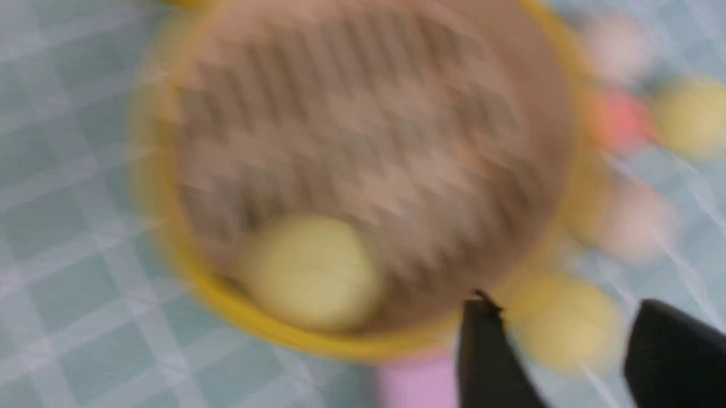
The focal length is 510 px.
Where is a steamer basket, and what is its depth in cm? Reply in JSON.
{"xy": [422, 92], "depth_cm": 28.1}
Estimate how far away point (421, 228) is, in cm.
25.9
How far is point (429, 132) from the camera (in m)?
0.276
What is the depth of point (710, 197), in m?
0.338
